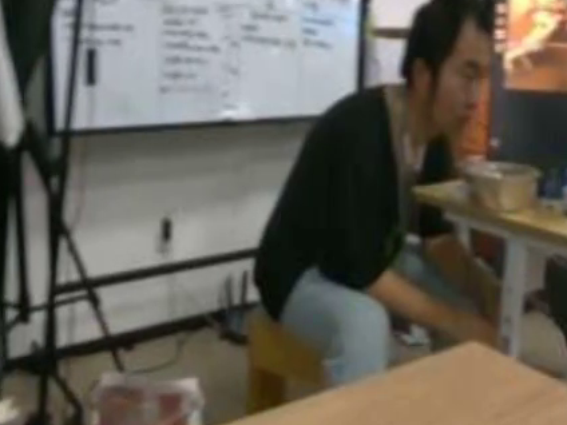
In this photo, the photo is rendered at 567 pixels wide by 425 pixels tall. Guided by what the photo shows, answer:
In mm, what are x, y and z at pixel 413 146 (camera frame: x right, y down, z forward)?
(342, -130, 1790)

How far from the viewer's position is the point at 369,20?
3.045 m

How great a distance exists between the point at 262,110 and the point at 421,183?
3.488 ft

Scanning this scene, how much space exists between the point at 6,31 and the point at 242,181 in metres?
1.971

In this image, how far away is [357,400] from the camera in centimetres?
74.9

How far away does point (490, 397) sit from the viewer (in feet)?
2.536

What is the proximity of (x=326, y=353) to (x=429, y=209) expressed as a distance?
1.434 feet

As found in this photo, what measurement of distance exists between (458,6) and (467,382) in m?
1.004

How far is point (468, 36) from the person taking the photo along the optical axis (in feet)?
5.303

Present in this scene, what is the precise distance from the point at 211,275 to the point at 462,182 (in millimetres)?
1472

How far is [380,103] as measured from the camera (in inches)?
69.46

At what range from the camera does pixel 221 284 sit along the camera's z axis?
117.52 inches

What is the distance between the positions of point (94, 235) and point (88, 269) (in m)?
0.107

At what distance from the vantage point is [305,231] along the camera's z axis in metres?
1.768

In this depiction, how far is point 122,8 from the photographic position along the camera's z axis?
7.608 ft

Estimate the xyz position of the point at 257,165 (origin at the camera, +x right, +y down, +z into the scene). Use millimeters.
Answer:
(-127, -159, 2982)

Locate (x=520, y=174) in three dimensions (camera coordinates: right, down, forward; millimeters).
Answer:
(544, -64, 1576)

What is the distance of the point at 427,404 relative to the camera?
0.751 meters
